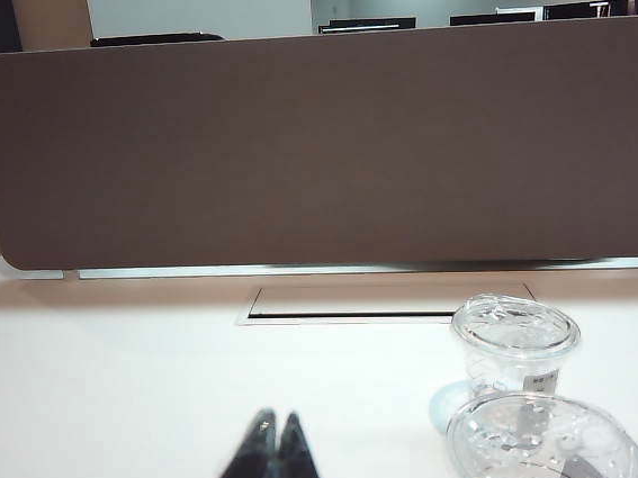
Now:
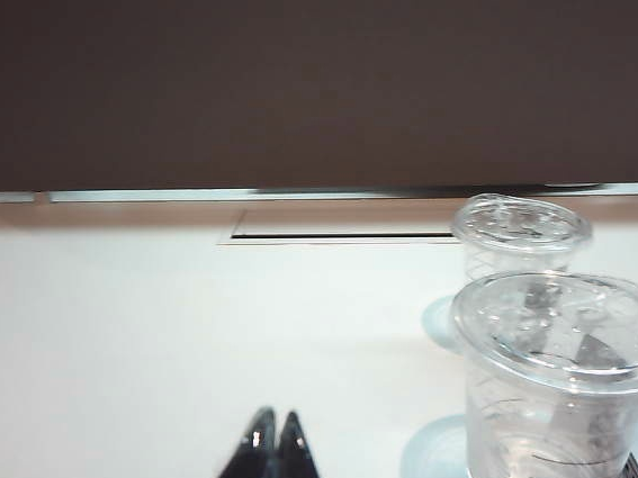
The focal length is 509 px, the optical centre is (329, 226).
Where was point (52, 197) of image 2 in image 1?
[80, 274]
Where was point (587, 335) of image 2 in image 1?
[567, 462]
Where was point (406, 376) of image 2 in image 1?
[412, 471]
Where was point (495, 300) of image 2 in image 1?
[483, 426]
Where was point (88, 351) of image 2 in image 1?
[114, 442]
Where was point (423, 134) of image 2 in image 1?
[428, 214]
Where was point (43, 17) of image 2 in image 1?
[77, 116]
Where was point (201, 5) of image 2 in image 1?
[221, 104]
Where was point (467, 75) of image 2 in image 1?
[467, 161]
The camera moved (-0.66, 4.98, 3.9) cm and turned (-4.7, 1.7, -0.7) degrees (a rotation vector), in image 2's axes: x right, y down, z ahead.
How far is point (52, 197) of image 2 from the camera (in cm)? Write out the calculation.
In image 1: (80, 274)
Lens distortion: small
Corrected for the turn = (80, 274) rotated by (4.7, -1.7, 0.7) degrees = (62, 229)
Shift in y = 229 - 197 = 32 px
Pixels from centre = 229 - 226 = 3 px
Depth = (focal length × move down - pixels from centre × move ahead) / shift = (509 × 4.98 - 3 × 3.9) / 32 = (2534.82 - 11.7) / 32 = 2523.12 / 32 = 78.8 cm
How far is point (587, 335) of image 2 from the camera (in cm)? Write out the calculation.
In image 1: (567, 462)
Lens distortion: small
Corrected for the turn = (567, 462) rotated by (4.7, -1.7, 0.7) degrees = (539, 413)
Shift in y = 413 - 335 = 78 px
Pixels from centre = 413 - 226 = 187 px
Depth = (focal length × move down - pixels from centre × move ahead) / shift = (509 × 4.98 - 187 × 3.9) / 78 = (2534.82 - 729.3) / 78 = 1805.52 / 78 = 23.1 cm
